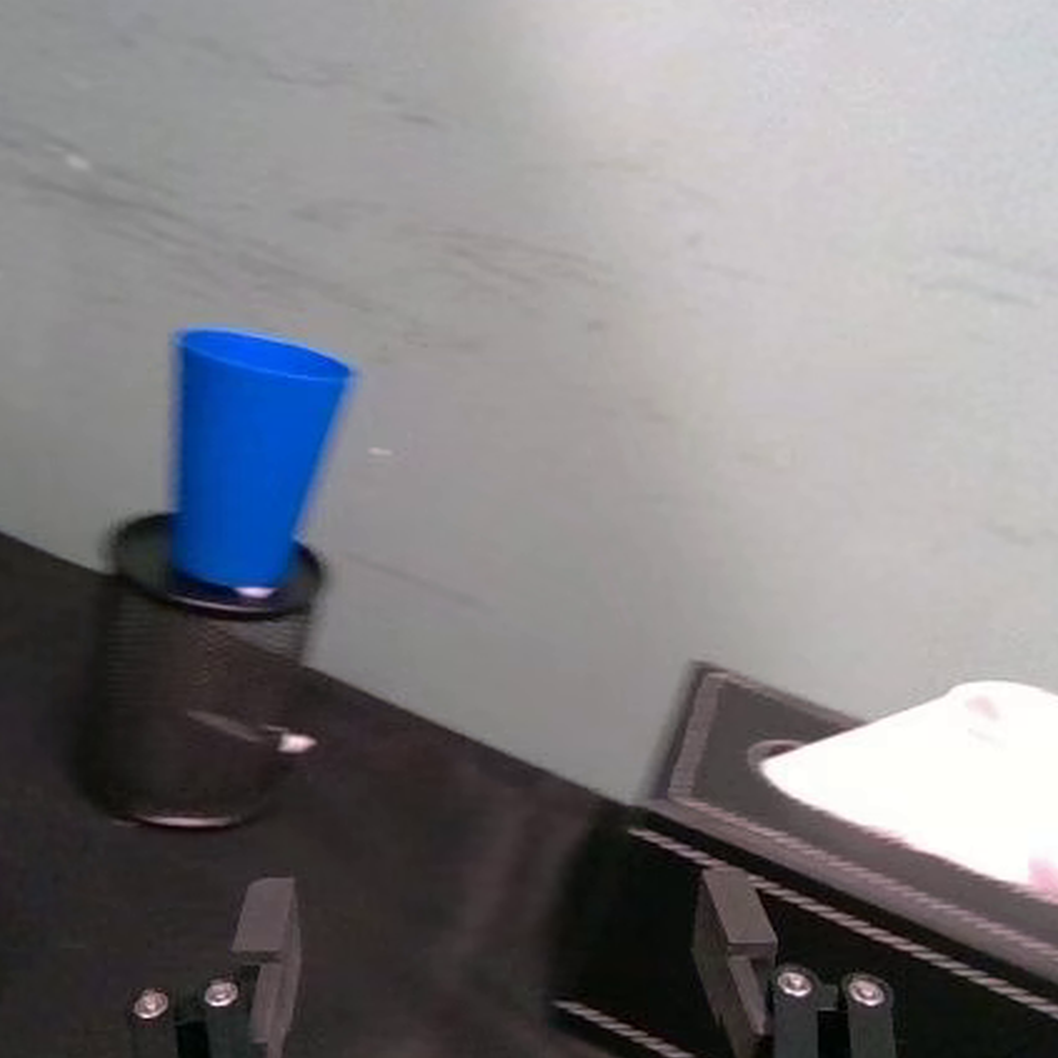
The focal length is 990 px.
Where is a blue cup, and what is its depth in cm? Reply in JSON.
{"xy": [258, 398], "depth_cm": 32.2}
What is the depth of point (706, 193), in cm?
62.2
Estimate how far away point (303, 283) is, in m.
0.752
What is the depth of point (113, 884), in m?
0.340
